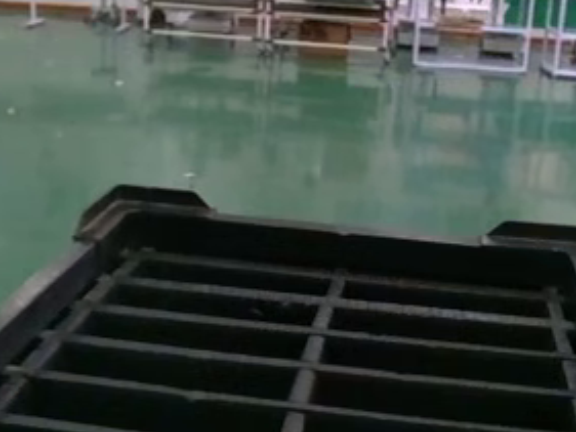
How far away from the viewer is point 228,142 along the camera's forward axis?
4.109 m

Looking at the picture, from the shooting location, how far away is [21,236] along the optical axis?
9.482ft

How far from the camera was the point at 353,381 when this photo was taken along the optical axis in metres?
0.420

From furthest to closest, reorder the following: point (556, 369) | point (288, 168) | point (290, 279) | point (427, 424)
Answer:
point (288, 168), point (290, 279), point (556, 369), point (427, 424)

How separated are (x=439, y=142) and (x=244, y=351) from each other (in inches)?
157.39

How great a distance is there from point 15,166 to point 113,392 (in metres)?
3.373

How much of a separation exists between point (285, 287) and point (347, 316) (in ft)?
0.185

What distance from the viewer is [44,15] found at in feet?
23.181

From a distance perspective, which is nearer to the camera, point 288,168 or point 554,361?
point 554,361

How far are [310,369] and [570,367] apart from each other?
14.2 cm

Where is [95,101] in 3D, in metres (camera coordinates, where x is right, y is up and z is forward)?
(-1.109, 0.665, 4.680)

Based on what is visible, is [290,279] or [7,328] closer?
[7,328]

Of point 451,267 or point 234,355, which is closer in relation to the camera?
point 234,355

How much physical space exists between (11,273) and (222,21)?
428.1 centimetres

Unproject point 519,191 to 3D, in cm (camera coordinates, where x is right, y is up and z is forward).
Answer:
(107.9, 11.5, 369.2)

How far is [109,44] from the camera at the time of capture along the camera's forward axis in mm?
6245

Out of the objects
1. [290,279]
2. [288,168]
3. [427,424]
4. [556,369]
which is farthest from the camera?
[288,168]

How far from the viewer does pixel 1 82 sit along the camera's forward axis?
4945 mm

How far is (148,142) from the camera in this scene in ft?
13.227

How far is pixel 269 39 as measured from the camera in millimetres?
6308

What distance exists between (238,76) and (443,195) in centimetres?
238.2

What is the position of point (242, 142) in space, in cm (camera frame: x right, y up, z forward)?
(-22.7, 37.8, 412.1)

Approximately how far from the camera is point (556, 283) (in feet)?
1.738
